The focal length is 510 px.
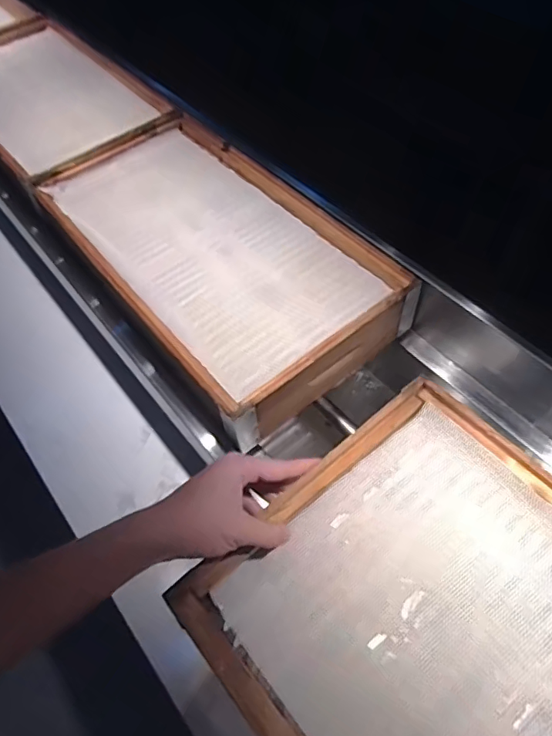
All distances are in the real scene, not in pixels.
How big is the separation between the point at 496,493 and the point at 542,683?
14.0 cm

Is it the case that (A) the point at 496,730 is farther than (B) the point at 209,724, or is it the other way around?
(B) the point at 209,724

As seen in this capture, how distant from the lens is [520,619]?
0.392m

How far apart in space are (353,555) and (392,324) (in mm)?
344

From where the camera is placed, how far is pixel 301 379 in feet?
1.999

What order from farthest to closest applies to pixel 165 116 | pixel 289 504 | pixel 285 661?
pixel 165 116 > pixel 289 504 > pixel 285 661

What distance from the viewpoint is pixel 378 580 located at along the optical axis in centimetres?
41.0

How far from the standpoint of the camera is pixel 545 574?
40.9 cm

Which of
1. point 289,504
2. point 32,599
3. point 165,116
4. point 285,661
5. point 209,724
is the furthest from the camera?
point 165,116

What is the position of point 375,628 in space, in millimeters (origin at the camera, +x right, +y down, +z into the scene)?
(76, 199, 391)

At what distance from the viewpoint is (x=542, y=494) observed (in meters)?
0.434

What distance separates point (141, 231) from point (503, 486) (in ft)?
1.995

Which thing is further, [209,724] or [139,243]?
[139,243]

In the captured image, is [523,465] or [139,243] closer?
[523,465]

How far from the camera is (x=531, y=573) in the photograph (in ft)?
1.342

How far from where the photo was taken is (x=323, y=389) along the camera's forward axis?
0.678 m

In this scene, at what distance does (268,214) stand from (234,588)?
55.0 cm

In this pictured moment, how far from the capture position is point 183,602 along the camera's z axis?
39.3 centimetres

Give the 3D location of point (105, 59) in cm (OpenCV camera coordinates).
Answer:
(-35.3, -63.8, 105.4)

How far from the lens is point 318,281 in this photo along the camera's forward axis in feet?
2.296

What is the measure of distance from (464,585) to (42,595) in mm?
313

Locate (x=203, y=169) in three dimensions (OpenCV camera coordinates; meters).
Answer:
(-0.120, -0.326, 0.839)

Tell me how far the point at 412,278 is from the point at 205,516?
425 millimetres
